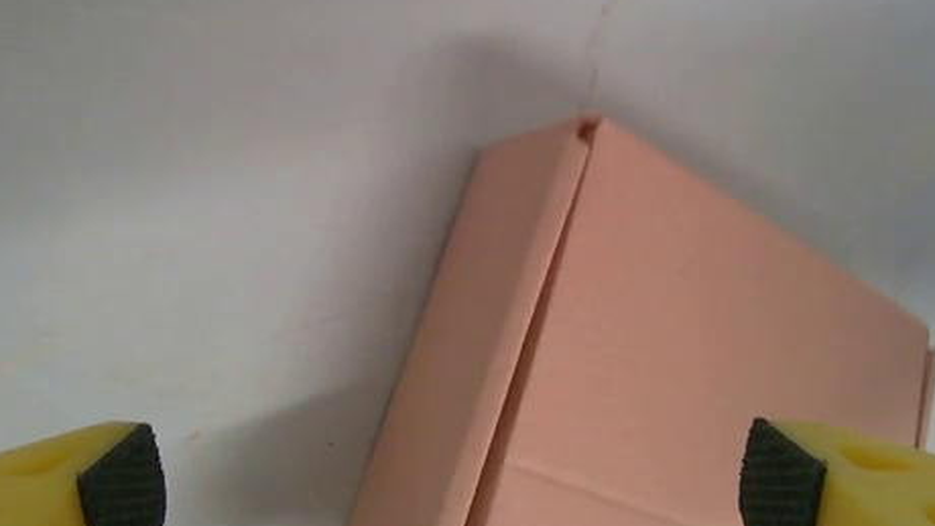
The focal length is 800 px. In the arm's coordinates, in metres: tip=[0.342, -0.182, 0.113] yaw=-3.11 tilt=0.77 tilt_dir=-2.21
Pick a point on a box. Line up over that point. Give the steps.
Box: at (665, 368)
Going straight down, the gripper lands at: (229, 373)
Offset right in the image ≈ 0.088 m
Offset up in the image ≈ -0.001 m
Image right, in the arm's axes = (cos(yaw), sin(yaw)) = (cos(-3.11), sin(-3.11)) = (-1.000, -0.032)
Image up, in the arm's axes = (-sin(yaw), cos(yaw)) = (0.032, -1.000)
Move = offset right · image right + offset up · image up = 0.088 · (-1.000, -0.032) + (-0.001) · (0.032, -1.000) = (-0.088, -0.002) m
Target = tip + move = (0.342, -0.182) + (-0.088, -0.002) = (0.254, -0.184) m
Length of the move = √((-0.088)² + (-0.002)²) = 0.088 m
Already lined up (within 0.02 m)? 0.088 ≥ 0.02, so no
